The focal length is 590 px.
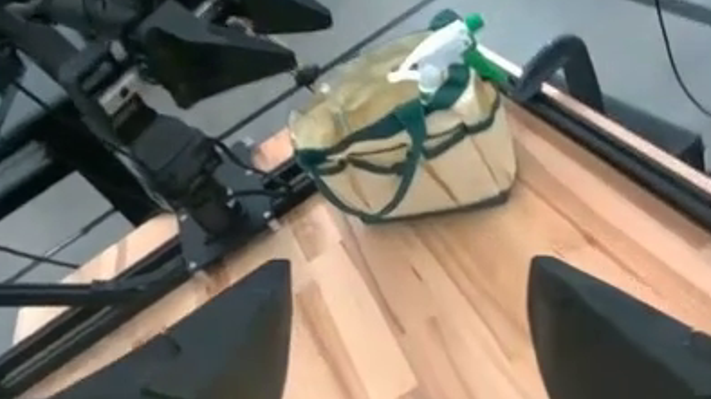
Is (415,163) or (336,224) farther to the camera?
(336,224)

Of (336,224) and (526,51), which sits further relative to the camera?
(526,51)

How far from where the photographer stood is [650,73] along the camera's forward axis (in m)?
1.820

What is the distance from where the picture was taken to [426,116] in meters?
0.492

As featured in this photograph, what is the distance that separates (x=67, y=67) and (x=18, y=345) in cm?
60.9

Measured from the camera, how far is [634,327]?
76 millimetres

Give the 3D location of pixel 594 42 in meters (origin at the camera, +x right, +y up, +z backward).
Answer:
(0.856, 0.563, -2.063)

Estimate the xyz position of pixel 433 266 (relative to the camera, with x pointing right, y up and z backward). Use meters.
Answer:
(0.075, -0.063, -0.556)

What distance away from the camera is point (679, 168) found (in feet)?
1.591

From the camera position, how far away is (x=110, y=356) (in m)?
0.690

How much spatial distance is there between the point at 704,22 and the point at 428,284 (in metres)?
1.823

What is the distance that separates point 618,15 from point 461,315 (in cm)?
197.6

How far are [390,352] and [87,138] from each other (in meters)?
0.839

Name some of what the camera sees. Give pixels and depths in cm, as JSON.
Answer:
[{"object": "gardening bag", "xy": [406, 141], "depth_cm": 50.3}, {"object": "green spray bottle", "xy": [444, 49], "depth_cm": 49.8}]

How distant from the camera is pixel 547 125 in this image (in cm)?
61.4

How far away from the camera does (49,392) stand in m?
0.698

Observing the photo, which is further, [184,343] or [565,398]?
[565,398]

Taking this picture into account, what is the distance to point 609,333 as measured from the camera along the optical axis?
0.257ft
